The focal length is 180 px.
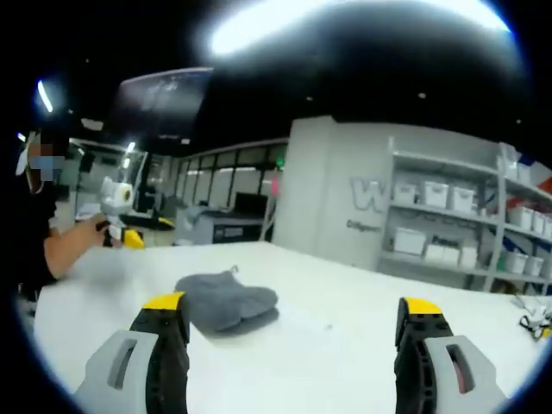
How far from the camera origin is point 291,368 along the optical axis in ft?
0.701

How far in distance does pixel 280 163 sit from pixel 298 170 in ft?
3.444

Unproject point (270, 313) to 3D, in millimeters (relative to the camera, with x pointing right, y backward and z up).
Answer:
(-39, -380, -227)

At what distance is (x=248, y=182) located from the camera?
406.9 centimetres

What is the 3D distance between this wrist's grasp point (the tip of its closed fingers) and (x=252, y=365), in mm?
205

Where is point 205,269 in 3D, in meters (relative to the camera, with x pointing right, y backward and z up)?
(-0.273, -0.552, -0.181)

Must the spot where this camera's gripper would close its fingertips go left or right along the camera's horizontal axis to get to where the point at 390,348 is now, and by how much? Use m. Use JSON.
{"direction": "right", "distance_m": 0.201}

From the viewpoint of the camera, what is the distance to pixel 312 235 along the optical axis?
102.83 inches

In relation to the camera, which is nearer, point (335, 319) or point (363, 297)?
point (335, 319)

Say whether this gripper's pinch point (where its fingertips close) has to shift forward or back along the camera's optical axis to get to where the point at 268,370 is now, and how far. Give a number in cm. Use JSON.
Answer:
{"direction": "forward", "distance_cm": 7.6}

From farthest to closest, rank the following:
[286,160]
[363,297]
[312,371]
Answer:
1. [286,160]
2. [363,297]
3. [312,371]

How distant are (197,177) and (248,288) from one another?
18.021 feet

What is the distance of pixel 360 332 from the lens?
1.071 feet

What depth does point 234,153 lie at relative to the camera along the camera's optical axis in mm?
4369

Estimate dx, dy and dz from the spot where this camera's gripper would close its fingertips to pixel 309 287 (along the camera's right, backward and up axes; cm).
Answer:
(6.2, -44.0, -18.2)

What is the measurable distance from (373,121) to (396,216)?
1472mm

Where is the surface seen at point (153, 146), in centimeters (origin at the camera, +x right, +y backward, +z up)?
(-51.1, -52.8, 26.6)

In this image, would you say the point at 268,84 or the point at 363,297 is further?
the point at 268,84

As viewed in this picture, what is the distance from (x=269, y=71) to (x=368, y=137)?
1728mm

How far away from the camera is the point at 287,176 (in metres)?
2.834

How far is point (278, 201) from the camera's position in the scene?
9.468 ft

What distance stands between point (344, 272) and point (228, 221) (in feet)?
6.094

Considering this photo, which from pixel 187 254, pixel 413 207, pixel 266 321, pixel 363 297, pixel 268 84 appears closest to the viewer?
pixel 266 321

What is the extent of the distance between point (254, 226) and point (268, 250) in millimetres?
1777

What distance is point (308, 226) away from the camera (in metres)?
2.645

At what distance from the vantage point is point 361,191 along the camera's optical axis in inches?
95.74

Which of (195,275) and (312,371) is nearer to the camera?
(312,371)
